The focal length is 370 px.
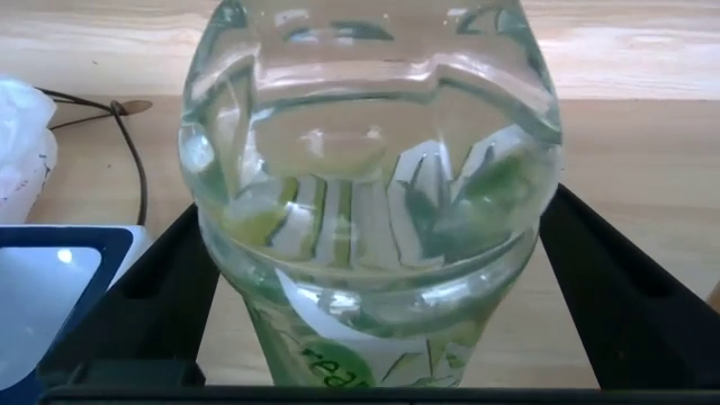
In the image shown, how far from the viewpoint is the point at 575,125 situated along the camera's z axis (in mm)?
411

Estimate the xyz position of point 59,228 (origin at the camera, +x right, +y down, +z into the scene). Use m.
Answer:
(-0.153, 0.014, 0.190)

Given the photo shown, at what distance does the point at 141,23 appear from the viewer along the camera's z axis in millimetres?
448

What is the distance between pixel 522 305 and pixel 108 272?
23.1 centimetres

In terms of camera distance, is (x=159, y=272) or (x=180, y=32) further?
(x=180, y=32)

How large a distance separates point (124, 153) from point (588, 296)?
0.421 metres

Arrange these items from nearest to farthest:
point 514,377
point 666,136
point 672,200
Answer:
1. point 514,377
2. point 672,200
3. point 666,136

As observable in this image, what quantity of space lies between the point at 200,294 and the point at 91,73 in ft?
1.775

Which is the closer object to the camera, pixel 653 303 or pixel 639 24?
pixel 653 303

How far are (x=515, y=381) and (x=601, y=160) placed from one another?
26.0 cm

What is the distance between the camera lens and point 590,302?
0.089 meters

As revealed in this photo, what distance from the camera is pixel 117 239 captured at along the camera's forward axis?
0.608 feet

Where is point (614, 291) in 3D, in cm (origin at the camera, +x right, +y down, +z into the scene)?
(5.7, 2.0, 8.2)

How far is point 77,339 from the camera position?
66 millimetres

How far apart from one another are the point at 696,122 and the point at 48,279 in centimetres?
58.9

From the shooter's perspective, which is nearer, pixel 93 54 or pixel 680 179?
pixel 680 179

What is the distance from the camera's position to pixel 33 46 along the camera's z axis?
472mm

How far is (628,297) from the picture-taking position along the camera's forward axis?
0.077m

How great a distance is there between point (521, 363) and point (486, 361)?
1.9cm

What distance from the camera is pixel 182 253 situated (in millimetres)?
88

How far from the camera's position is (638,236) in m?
0.280

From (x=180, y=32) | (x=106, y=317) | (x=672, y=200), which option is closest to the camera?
(x=106, y=317)

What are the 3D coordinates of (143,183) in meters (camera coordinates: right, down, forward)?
(-0.194, -0.017, 0.336)
